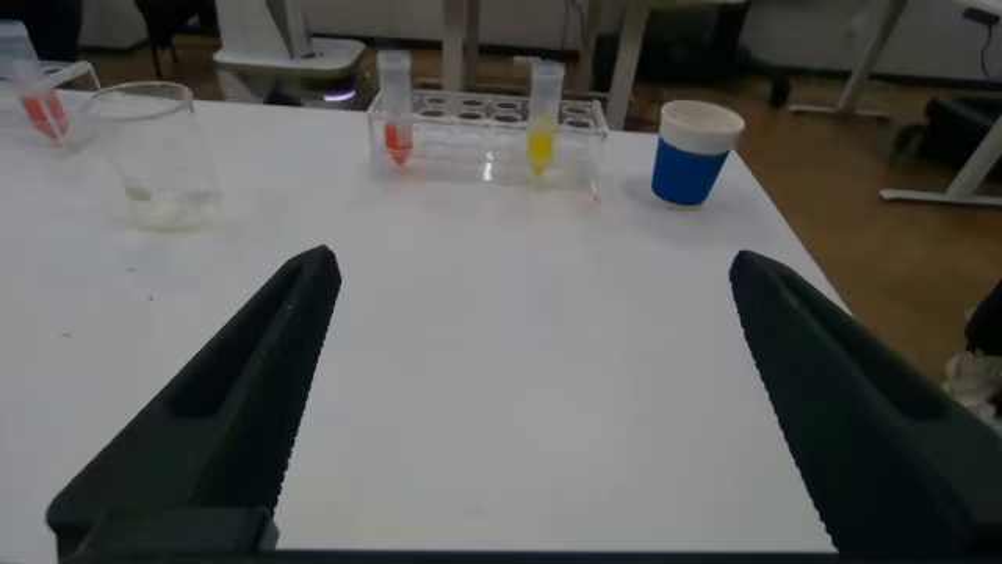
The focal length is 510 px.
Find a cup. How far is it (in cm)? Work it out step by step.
Location: (700, 126)
Endpoints: (691, 204), (705, 102)
Apparent size = √((705 − 691)² + (204 − 102)²) = 103 px
Physical size ≈ 10.2 cm
Depth = focal length × physical size ÷ apparent size = 510 × 10.2 ÷ 103 = 50.5 cm
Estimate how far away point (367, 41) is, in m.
3.373
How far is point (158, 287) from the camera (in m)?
0.403
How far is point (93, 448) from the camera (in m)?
0.295
